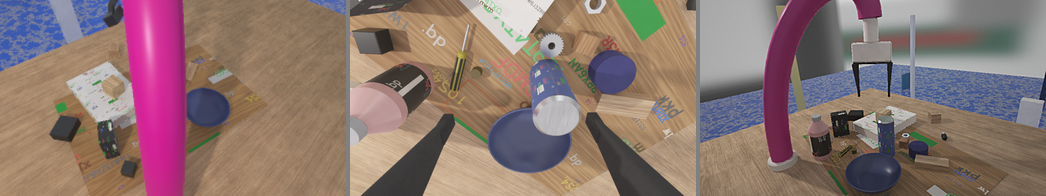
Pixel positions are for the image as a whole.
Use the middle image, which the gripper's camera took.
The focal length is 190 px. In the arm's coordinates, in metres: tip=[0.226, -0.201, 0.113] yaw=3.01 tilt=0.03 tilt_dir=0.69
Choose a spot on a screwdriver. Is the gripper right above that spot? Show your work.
Screwdriver: at (459, 65)
Where the gripper would land: (522, 49)
Offset right in the image ≈ -0.098 m
Offset up in the image ≈ -0.022 m
Image right, in the arm's axes = (cos(yaw), sin(yaw)) = (cos(3.01), sin(3.01)) = (-0.991, 0.131)
Image up, in the arm's axes = (-sin(yaw), cos(yaw)) = (-0.131, -0.991)
Move = offset right × image right + offset up × image up = -0.098 × (-0.991, 0.131) + (-0.022) × (-0.131, -0.991) = (0.100, 0.009) m
Goal = tip + move = (0.226, -0.201) + (0.100, 0.009) = (0.326, -0.192) m
Length of the move = √(0.100² + 0.009²) = 0.100 m
Lined up (within 0.02 m)? 0.100 ≥ 0.02, so no
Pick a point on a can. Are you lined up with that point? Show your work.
Can: at (553, 99)
Where the gripper would land: (522, 49)
Offset right in the image ≈ 0.033 m
Offset up in the image ≈ -0.018 m
Image right, in the arm's axes = (cos(yaw), sin(yaw)) = (cos(3.01), sin(3.01)) = (-0.991, 0.131)
Image up, in the arm's axes = (-sin(yaw), cos(yaw)) = (-0.131, -0.991)
Move = offset right × image right + offset up × image up = 0.033 × (-0.991, 0.131) + (-0.018) × (-0.131, -0.991) = (-0.030, 0.022) m
Goal = tip + move = (0.226, -0.201) + (-0.030, 0.022) = (0.196, -0.179) m
Length of the move = √((-0.030)² + 0.022²) = 0.037 m
Lined up (within 0.02 m)? 0.037 ≥ 0.02, so no
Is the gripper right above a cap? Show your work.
Cap: at (476, 72)
Where the gripper would land: (522, 49)
Offset right in the image ≈ -0.073 m
Offset up in the image ≈ -0.034 m
Image right, in the arm's axes = (cos(yaw), sin(yaw)) = (cos(3.01), sin(3.01)) = (-0.991, 0.131)
Image up, in the arm's axes = (-sin(yaw), cos(yaw)) = (-0.131, -0.991)
Move = offset right × image right + offset up × image up = -0.073 × (-0.991, 0.131) + (-0.034) × (-0.131, -0.991) = (0.077, 0.024) m
Goal = tip + move = (0.226, -0.201) + (0.077, 0.024) = (0.303, -0.177) m
Length of the move = √(0.077² + 0.024²) = 0.081 m
Lined up (within 0.02 m)? 0.081 ≥ 0.02, so no
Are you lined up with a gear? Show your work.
Gear: at (552, 48)
Where the gripper would land: (522, 49)
Offset right in the image ≈ 0.046 m
Offset up in the image ≈ 0.006 m
Image right, in the arm's axes = (cos(yaw), sin(yaw)) = (cos(3.01), sin(3.01)) = (-0.991, 0.131)
Image up, in the arm's axes = (-sin(yaw), cos(yaw)) = (-0.131, -0.991)
Move = offset right × image right + offset up × image up = 0.046 × (-0.991, 0.131) + 0.006 × (-0.131, -0.991) = (-0.046, 0.000) m
Goal = tip + move = (0.226, -0.201) + (-0.046, 0.000) = (0.180, -0.201) m
Length of the move = √((-0.046)² + 0.000²) = 0.046 m
Lined up (within 0.02 m)? 0.046 ≥ 0.02, so no
